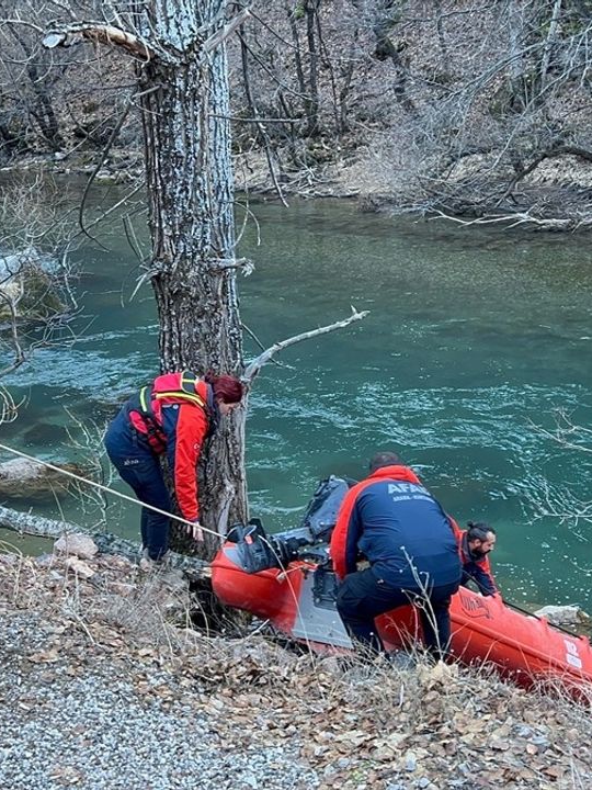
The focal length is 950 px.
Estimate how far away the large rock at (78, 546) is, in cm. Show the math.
Opposite edges: (54, 543), (98, 551)
True size ≈ 29.1 cm
Size in pixels = √((98 − 54)² + (551 − 543)²) = 45 px
Distance = focal length × true size / size in pixels = 950 × 29.1 / 45 = 614.3 cm
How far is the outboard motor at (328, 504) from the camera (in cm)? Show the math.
Opposite edges: (337, 476), (311, 537)
True size ≈ 38.6 cm
Size in pixels = √((337 − 311)² + (537 − 476)²) = 66 px
Distance = focal length × true size / size in pixels = 950 × 38.6 / 66 = 555.6 cm
